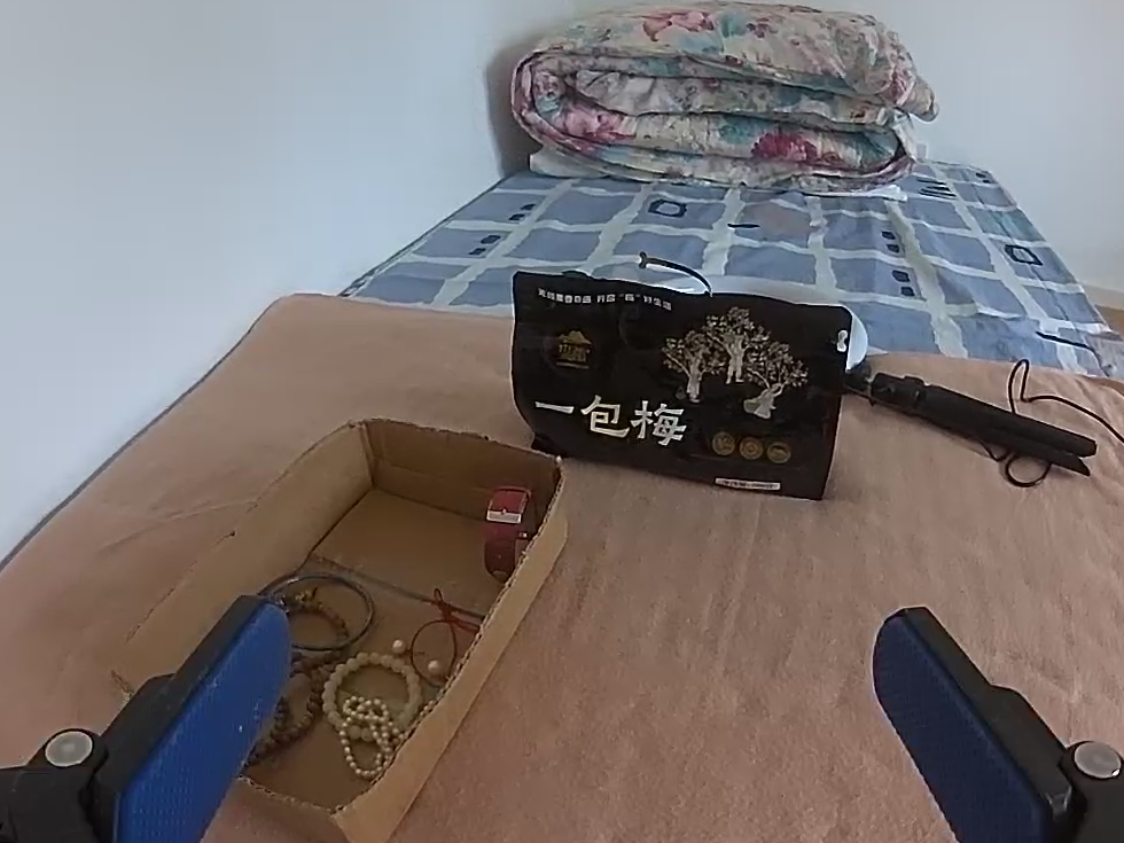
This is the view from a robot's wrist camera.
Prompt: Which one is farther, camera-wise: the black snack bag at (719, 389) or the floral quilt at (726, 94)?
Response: The floral quilt

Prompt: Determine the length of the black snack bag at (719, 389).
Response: 23.2 centimeters

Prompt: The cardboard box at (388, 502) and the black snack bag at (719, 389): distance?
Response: 24.7 centimeters

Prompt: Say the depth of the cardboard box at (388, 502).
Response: 49.3 centimeters

